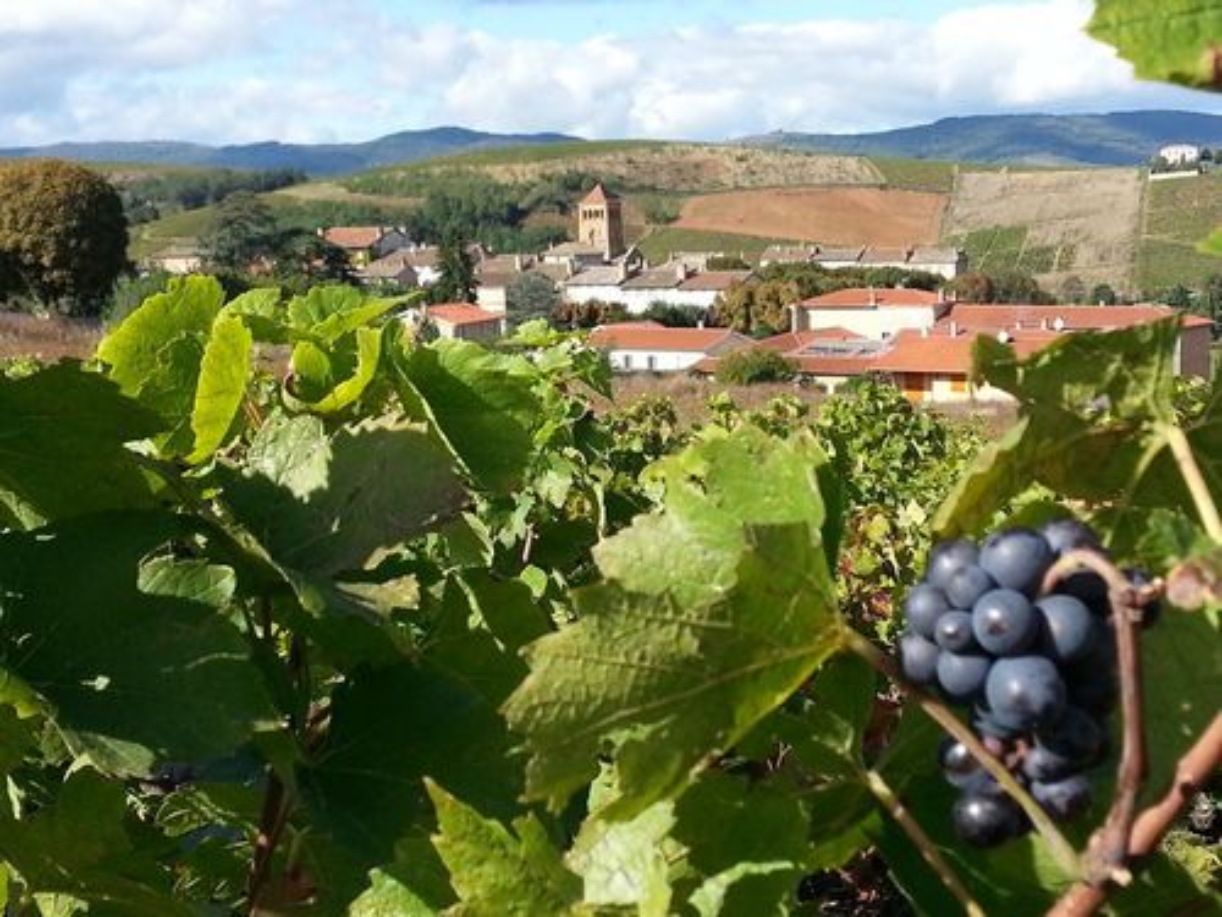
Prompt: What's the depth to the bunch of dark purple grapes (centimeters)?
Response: In camera coordinates, the bunch of dark purple grapes has a depth of 73.1 centimetres.

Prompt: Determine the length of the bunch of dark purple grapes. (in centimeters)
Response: In the real world, the longest dimension of the bunch of dark purple grapes is about 10.2 centimetres.

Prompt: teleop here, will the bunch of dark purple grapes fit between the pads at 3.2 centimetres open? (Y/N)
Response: N.

